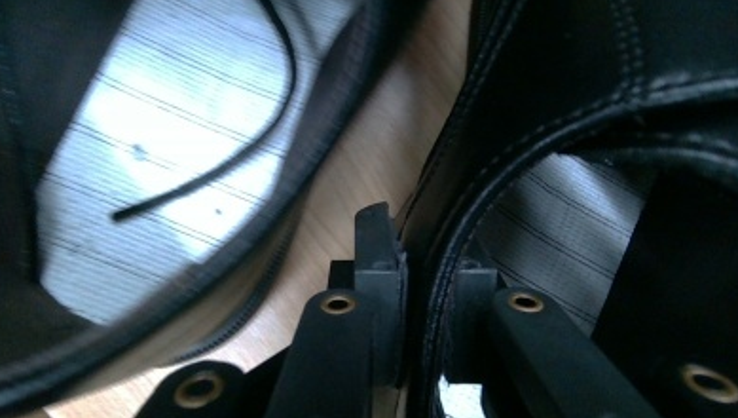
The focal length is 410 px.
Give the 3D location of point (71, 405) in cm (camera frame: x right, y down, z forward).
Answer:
(-10.4, 6.8, 14.3)

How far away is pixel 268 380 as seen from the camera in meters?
0.065

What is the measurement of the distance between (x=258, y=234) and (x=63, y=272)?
0.066m

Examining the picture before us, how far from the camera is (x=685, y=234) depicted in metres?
0.166

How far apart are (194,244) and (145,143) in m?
0.039

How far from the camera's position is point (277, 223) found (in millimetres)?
149

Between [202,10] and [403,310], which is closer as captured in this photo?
[403,310]

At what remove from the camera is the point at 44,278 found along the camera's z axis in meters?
0.127

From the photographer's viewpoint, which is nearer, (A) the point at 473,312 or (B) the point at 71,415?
(A) the point at 473,312

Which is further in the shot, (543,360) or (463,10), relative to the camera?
(463,10)

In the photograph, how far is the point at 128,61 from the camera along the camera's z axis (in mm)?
142

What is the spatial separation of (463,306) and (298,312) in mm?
87

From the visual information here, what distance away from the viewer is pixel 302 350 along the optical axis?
2.42 inches

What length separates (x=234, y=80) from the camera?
14.7 cm

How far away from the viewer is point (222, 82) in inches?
5.76

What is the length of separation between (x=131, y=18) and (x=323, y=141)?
0.078 meters

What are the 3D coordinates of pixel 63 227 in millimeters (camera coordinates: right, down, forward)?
(-100, 6, 134)

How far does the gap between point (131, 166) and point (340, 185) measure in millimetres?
73

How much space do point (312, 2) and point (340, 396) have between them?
5.45 inches

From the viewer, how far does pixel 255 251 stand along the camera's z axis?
14.8 cm

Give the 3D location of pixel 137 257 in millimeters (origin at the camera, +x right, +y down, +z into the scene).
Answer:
(-82, 17, 145)
